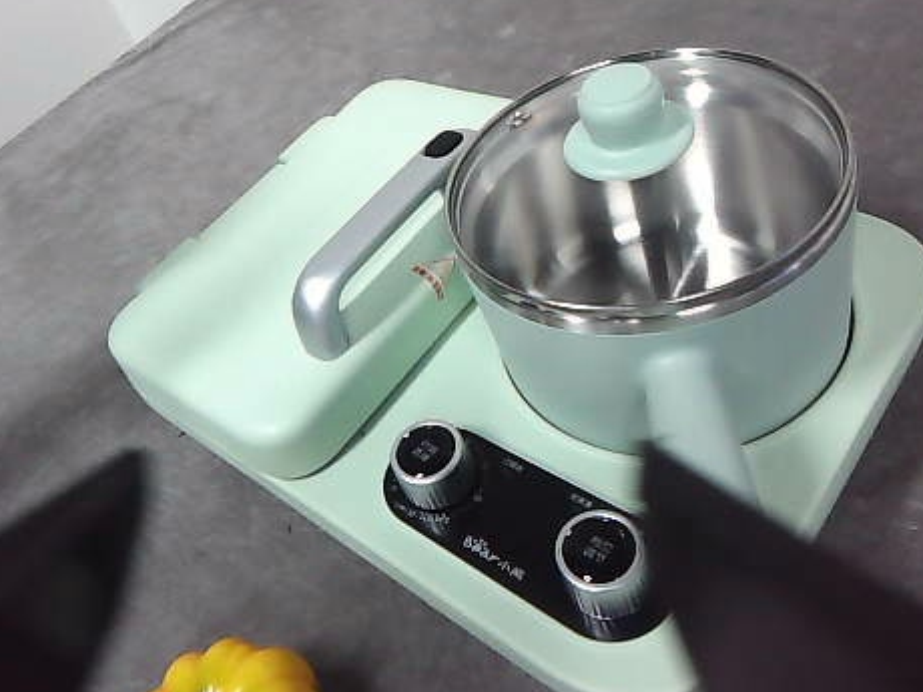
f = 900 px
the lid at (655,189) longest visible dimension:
0.149 m.
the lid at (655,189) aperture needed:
0.104 m.
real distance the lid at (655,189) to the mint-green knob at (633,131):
0.028 m.
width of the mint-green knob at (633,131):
0.041 m.
